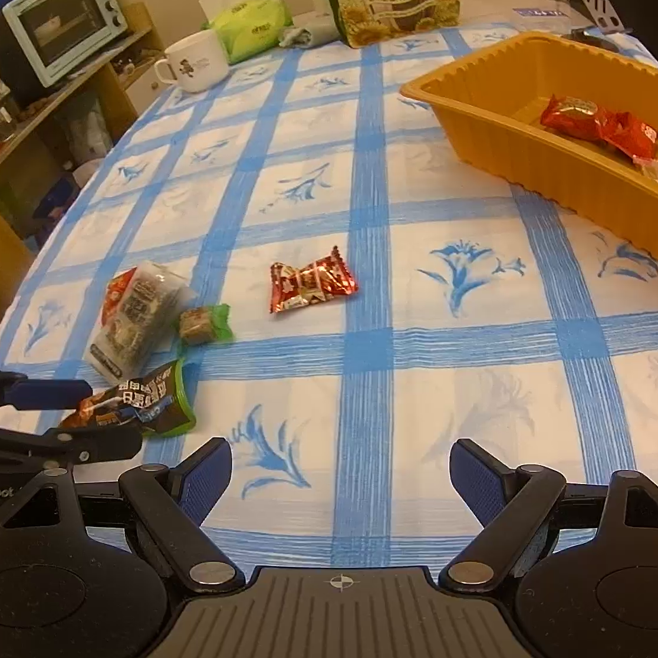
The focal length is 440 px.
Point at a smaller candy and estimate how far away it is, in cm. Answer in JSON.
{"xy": [327, 279], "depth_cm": 26.6}
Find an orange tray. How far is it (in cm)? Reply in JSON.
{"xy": [490, 95], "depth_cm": 32.5}
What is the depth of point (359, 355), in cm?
24.2
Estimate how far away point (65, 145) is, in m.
1.135
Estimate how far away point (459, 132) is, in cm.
28.7
